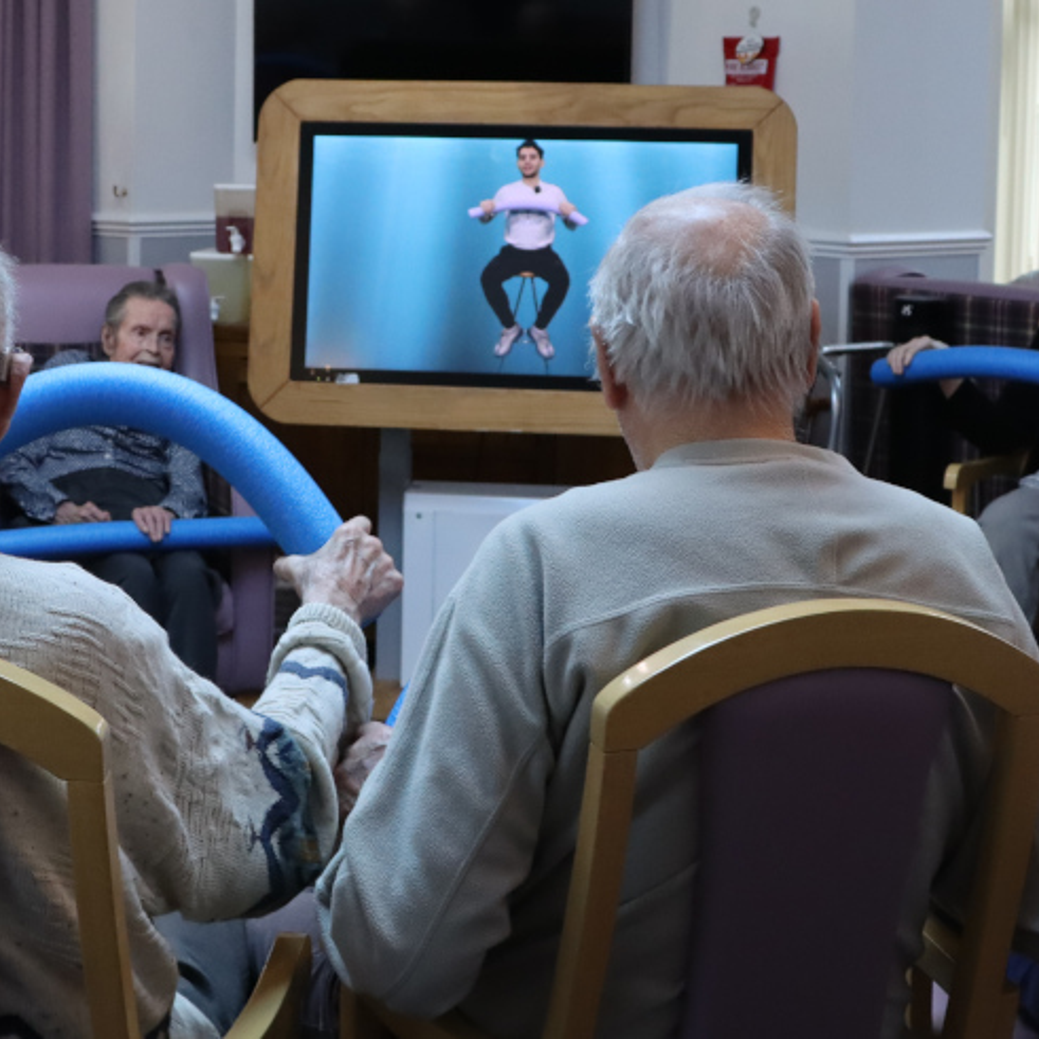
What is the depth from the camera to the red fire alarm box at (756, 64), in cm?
460.5
